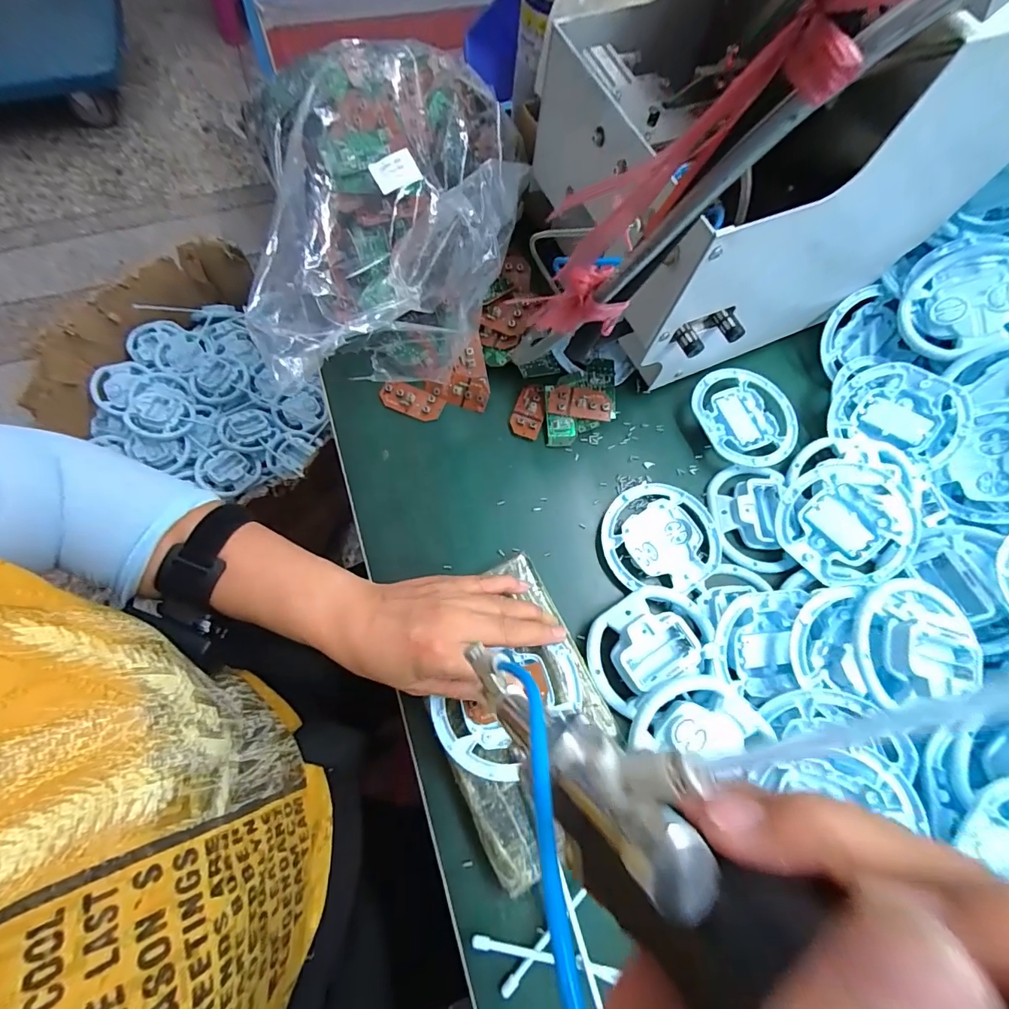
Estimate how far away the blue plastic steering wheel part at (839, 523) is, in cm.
40.7
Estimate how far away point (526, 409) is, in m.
0.449
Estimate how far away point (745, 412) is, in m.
0.448
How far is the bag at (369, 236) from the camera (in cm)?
43.0
